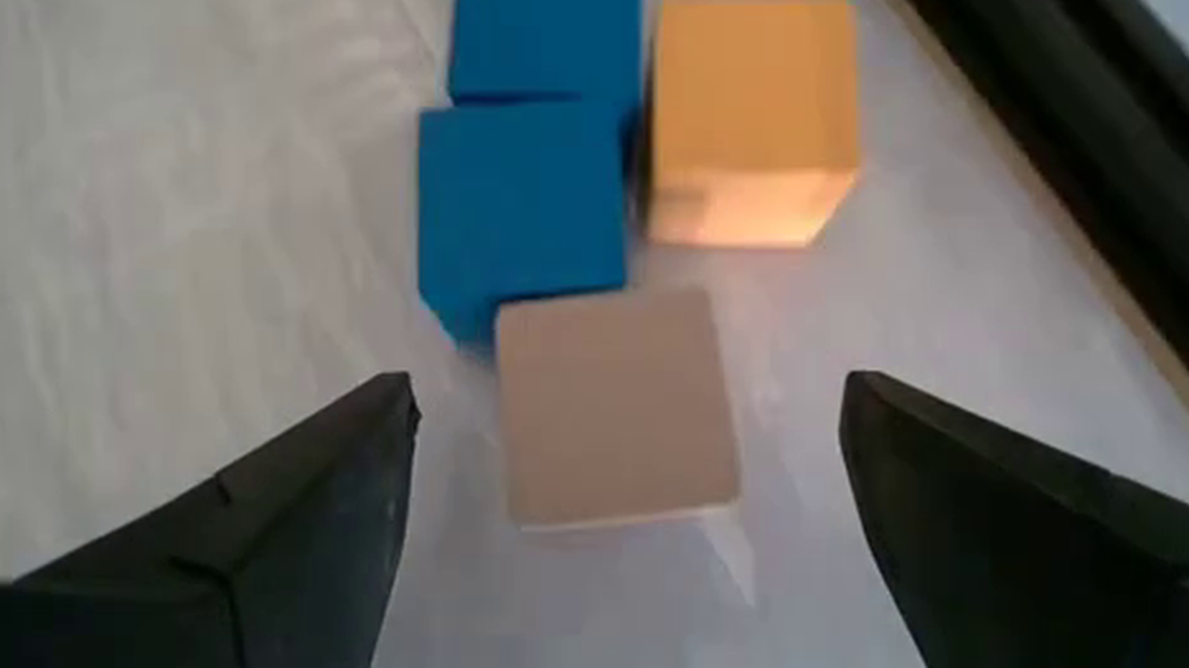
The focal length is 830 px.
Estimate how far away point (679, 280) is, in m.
0.141
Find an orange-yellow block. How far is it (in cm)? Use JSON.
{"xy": [750, 115], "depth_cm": 11.4}
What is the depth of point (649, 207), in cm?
13.2
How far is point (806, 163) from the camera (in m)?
0.113
